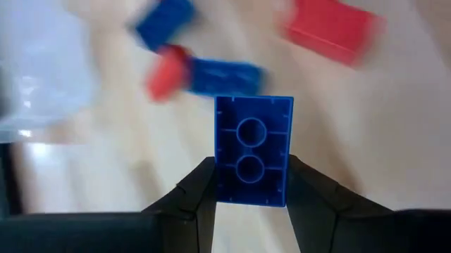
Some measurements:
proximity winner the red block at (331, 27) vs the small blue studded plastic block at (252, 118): small blue studded plastic block
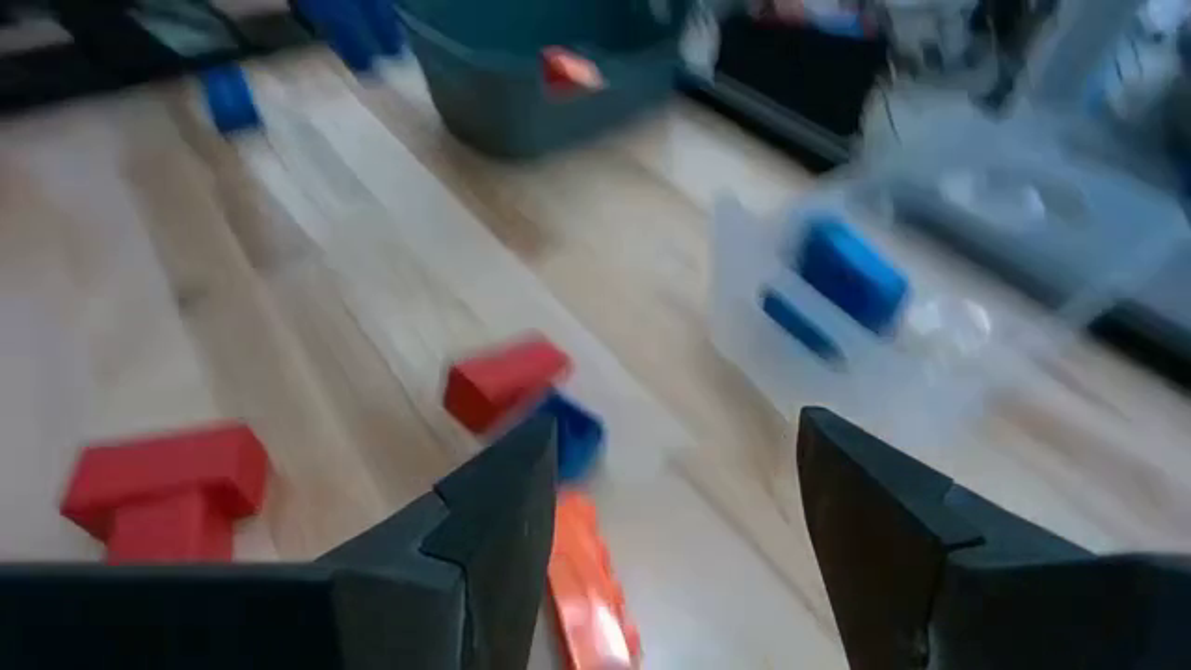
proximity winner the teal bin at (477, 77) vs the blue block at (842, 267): blue block
